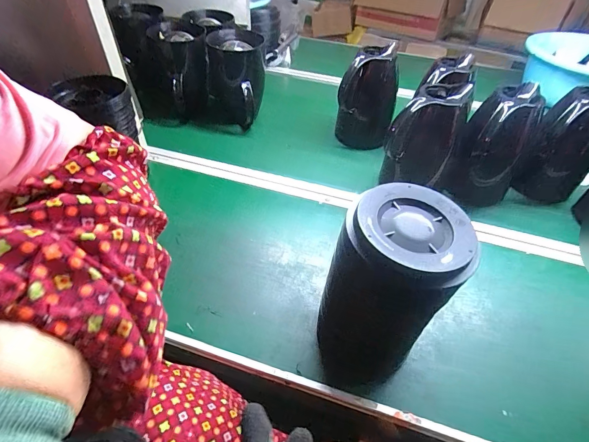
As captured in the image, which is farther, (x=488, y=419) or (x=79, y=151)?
(x=488, y=419)

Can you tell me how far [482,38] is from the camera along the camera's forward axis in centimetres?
166.8

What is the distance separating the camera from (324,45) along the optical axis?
1.12m

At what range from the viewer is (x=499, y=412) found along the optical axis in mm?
406

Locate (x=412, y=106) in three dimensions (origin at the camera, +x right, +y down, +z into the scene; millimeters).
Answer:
(194, -189, 555)

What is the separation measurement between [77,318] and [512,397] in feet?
1.59

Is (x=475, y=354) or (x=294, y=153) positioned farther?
(x=294, y=153)

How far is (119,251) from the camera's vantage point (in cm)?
20.3

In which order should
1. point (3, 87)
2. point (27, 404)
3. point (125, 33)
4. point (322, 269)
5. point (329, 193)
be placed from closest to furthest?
point (27, 404) < point (3, 87) < point (322, 269) < point (329, 193) < point (125, 33)

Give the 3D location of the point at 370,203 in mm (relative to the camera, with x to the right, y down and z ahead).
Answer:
(76, -18, 334)

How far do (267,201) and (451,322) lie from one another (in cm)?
36.9

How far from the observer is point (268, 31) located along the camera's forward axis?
0.96 m

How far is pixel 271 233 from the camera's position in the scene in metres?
0.59

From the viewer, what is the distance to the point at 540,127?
0.59m

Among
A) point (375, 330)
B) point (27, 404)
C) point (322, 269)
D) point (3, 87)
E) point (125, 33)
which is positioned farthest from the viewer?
point (125, 33)

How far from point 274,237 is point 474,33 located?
6.202 feet

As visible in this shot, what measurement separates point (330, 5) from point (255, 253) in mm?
1874

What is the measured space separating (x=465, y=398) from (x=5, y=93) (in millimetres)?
536

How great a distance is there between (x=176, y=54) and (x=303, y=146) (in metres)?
0.34

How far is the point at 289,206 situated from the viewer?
63.1 centimetres

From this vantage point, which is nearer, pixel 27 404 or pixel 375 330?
pixel 27 404

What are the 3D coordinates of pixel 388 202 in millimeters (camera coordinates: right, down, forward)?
(95, -19, 338)

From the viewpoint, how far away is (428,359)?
1.462ft
